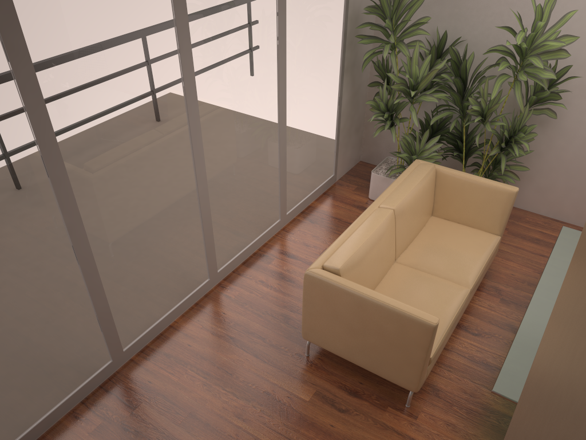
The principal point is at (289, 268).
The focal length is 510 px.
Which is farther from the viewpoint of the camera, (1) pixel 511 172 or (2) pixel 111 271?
(1) pixel 511 172

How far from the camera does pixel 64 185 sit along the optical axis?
263 cm

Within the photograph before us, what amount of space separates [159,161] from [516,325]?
9.46 ft

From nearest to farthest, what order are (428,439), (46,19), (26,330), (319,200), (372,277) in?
(46,19) < (26,330) < (428,439) < (372,277) < (319,200)

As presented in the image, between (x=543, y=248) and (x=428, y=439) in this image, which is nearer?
(x=428, y=439)

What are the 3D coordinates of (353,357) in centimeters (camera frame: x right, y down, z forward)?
(42, 59, 335)

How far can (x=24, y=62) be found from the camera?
87.8 inches

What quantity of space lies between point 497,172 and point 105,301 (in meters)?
3.55

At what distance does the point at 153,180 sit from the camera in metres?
3.18

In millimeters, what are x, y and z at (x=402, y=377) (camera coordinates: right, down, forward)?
(712, 680, 3179)

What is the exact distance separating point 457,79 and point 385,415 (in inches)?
110

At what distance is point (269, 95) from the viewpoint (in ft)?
12.8

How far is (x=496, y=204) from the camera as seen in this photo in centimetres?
401

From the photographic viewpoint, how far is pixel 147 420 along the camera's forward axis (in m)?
3.24

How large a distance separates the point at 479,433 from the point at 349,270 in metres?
1.31

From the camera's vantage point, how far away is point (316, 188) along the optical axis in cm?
519

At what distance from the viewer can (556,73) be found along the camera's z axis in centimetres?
407

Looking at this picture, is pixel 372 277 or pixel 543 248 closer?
pixel 372 277

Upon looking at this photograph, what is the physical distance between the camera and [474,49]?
4.58 metres

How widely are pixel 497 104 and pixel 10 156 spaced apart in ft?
11.1

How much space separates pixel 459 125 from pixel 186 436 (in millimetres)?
3715

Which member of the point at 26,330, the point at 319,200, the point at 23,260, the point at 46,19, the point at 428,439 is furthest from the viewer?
the point at 319,200

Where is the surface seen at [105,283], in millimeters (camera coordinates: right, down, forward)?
(-1146, 88, 3140)
